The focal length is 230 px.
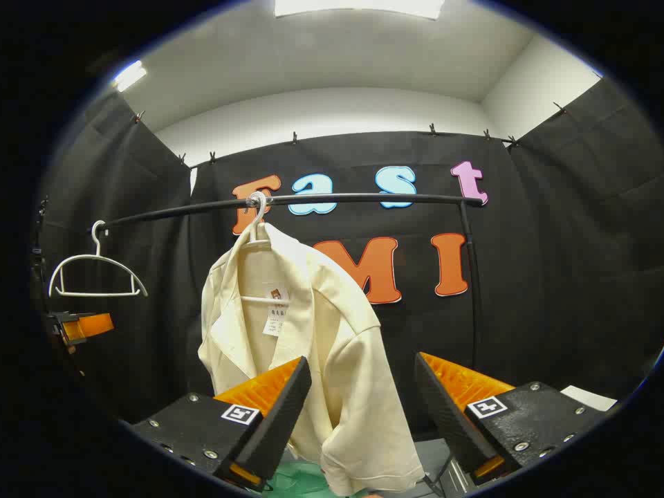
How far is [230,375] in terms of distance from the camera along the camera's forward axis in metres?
0.308

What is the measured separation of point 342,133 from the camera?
1292 mm

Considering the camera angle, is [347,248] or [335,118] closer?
[347,248]

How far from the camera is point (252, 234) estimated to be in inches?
13.94

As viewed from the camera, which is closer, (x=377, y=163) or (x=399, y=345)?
(x=399, y=345)

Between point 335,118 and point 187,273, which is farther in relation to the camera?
point 335,118

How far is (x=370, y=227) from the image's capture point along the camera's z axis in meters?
0.986

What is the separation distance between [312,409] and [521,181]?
59.44 inches

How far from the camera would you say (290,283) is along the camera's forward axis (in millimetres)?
260

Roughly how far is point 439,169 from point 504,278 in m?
0.715

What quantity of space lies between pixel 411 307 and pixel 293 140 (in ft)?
4.059

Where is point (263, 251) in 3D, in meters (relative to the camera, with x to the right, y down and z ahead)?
(-0.111, 0.004, 0.347)

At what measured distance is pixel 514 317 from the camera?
0.760 meters

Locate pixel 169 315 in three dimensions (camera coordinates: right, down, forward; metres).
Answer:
(-0.813, 0.355, 0.818)

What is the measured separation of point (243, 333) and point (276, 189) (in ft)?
3.166

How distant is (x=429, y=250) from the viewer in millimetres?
916

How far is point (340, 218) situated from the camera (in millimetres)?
1021

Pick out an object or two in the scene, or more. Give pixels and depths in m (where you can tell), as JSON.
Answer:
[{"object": "rail", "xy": [357, 198], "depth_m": 0.390}, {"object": "empty hanger", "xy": [97, 273]}]
